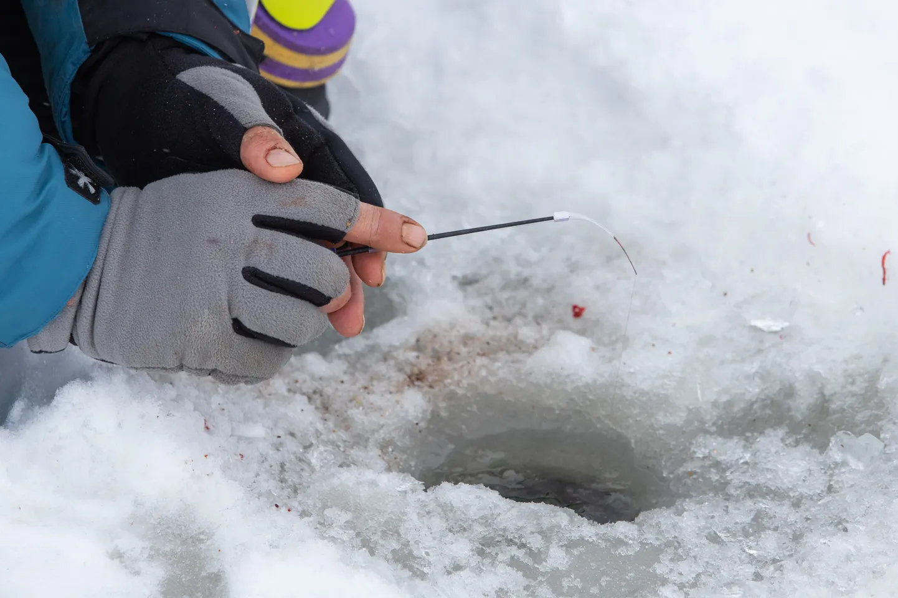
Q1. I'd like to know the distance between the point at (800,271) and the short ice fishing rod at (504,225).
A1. approximately 19.6 cm

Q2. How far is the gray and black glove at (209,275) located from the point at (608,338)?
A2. approximately 24.5 cm

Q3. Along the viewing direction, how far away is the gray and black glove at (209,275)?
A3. approximately 43.7 cm

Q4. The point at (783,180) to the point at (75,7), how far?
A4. approximately 40.0 cm

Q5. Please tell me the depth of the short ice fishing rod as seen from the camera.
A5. approximately 49.1 cm

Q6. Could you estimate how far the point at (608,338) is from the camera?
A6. approximately 58.5 cm

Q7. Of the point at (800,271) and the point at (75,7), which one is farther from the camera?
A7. the point at (800,271)

